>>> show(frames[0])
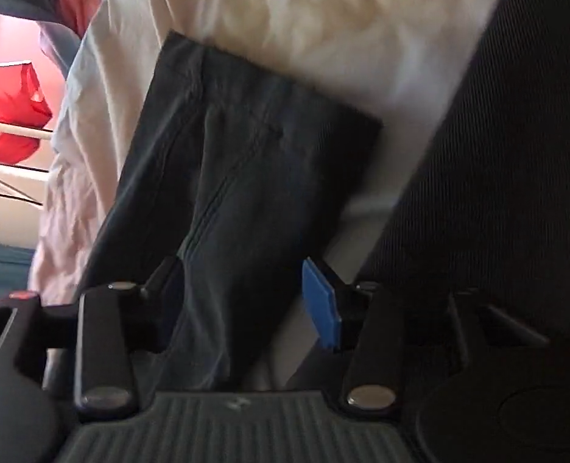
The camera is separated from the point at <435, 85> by 6 inches.
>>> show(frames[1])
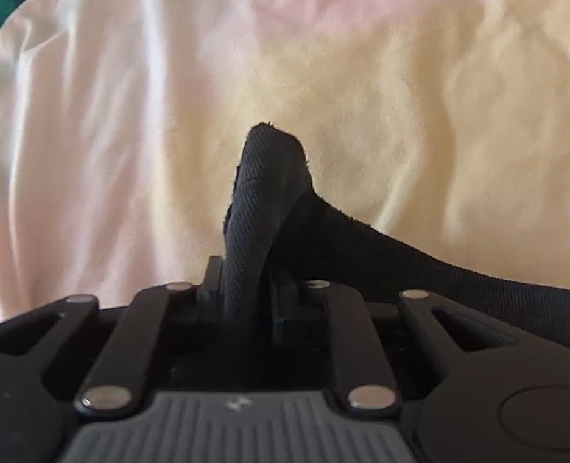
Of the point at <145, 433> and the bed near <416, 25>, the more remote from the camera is the bed near <416, 25>.
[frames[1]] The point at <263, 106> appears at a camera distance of 9 inches.
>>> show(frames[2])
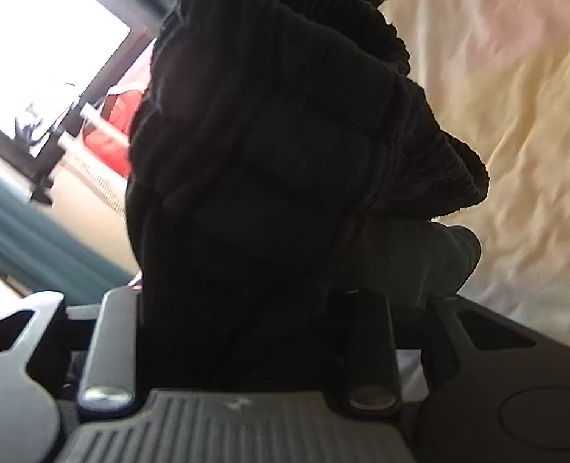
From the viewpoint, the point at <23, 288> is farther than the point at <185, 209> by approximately 75 inches.
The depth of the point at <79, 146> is 50 inches.
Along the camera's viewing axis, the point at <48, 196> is 74 inches out.
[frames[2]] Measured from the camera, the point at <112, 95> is 53 inches away.
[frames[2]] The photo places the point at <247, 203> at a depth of 3 inches.
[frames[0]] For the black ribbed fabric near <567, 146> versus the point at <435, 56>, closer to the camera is the black ribbed fabric near <567, 146>.
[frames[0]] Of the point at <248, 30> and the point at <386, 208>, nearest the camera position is the point at <386, 208>.
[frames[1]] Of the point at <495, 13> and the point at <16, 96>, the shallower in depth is the point at <495, 13>.
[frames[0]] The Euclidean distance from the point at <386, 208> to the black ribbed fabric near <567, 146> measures 3 inches.
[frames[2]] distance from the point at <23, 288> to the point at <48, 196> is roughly 20 inches
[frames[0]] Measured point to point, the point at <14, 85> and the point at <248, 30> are 46 inches apart.
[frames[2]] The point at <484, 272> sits 14 inches from the camera.
